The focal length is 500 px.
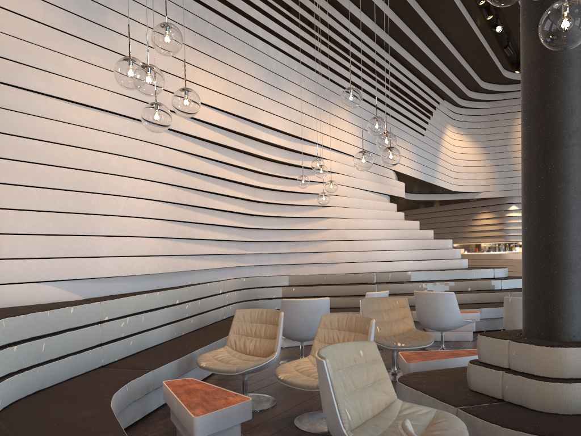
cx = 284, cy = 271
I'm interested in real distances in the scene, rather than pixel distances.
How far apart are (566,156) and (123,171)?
347 cm

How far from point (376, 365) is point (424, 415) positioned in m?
0.36

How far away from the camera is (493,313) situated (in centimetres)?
750

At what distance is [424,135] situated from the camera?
464 inches

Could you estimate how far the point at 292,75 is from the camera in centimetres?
687

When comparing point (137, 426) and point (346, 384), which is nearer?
point (346, 384)

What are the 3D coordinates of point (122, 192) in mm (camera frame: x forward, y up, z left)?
(4483, 716, 1450)

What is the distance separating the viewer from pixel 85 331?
380 cm

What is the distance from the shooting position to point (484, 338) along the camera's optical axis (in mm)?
3103

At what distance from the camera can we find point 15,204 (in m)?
3.66

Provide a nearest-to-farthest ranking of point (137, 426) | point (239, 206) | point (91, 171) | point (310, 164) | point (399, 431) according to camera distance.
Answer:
point (399, 431)
point (137, 426)
point (91, 171)
point (239, 206)
point (310, 164)

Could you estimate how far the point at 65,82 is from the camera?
3985 mm

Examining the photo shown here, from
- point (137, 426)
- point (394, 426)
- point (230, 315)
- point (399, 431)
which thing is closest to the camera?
point (399, 431)

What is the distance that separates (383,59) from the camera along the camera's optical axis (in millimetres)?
9916

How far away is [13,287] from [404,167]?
863 cm

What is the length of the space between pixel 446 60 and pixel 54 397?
11.3 metres

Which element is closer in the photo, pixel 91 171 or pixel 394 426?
pixel 394 426

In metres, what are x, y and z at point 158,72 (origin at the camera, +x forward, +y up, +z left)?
(2.68, 1.07, 0.68)

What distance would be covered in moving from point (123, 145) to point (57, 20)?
107 centimetres

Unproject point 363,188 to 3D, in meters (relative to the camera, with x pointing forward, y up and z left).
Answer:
(8.79, 1.46, -1.38)

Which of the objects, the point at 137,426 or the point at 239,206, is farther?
the point at 239,206

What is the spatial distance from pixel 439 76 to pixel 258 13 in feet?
23.7

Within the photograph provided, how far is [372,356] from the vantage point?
108 inches
